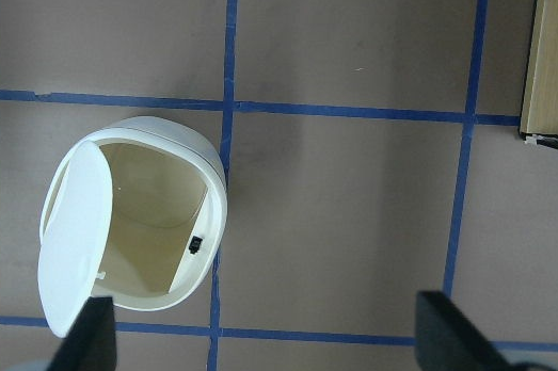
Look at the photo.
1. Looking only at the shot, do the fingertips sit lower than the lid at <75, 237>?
yes
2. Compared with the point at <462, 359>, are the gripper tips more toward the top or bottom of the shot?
top
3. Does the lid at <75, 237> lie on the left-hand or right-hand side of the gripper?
left
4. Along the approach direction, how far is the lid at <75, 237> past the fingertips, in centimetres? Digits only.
15.0
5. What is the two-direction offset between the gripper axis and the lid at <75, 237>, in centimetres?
left: 10.7; down: 2.6
